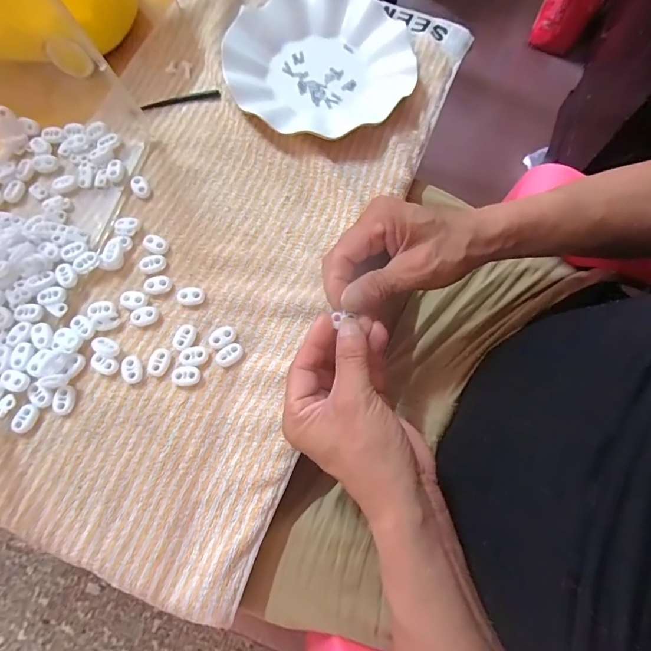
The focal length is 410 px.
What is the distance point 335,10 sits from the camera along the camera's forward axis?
0.433 meters

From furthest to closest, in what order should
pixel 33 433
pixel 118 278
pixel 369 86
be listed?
1. pixel 369 86
2. pixel 118 278
3. pixel 33 433

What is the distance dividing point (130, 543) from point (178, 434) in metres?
0.080

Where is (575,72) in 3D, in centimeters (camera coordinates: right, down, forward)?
(67.2, -67.9, 110.6)

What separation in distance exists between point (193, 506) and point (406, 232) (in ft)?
0.815

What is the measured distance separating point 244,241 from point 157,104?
6.79 inches

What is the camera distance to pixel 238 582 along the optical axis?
288mm

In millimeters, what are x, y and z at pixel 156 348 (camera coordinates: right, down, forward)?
(-138, 19, 337)

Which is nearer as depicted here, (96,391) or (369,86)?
(96,391)

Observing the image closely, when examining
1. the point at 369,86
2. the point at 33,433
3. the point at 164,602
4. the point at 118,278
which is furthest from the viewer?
the point at 369,86

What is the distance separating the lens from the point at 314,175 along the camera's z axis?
0.386m

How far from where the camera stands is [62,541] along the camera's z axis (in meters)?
0.295

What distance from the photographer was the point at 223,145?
15.65 inches

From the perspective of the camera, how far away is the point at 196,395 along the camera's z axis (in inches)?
12.85

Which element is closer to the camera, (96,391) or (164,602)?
(164,602)

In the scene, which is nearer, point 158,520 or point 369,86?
point 158,520

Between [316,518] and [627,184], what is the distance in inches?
13.92

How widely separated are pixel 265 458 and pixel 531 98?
3.887 feet

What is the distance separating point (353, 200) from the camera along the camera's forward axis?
37.2cm

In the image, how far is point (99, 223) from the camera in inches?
14.60

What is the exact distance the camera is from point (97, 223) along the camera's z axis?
0.371m

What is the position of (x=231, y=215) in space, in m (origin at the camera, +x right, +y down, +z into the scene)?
(-0.085, -0.100, 0.374)

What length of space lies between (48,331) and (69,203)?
0.122 m
